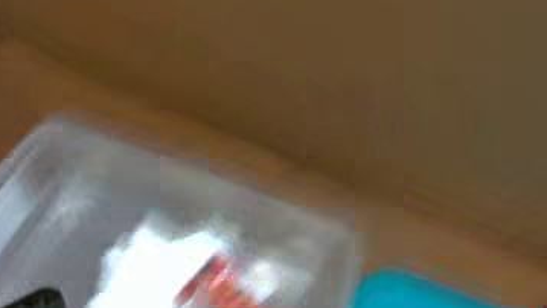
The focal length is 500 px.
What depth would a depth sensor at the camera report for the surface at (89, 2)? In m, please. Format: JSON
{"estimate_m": 0.562}
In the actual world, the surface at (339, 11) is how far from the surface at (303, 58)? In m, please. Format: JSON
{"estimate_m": 0.072}
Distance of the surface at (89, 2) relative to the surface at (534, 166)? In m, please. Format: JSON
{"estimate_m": 0.520}
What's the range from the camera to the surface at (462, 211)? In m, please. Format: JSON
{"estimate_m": 0.602}
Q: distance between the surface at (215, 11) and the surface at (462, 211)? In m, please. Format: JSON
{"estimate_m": 0.377}
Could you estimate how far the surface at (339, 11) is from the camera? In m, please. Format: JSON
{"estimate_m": 0.456}
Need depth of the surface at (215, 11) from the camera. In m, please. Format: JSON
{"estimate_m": 0.508}
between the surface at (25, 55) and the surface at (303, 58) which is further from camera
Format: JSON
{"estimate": "surface at (25, 55)"}
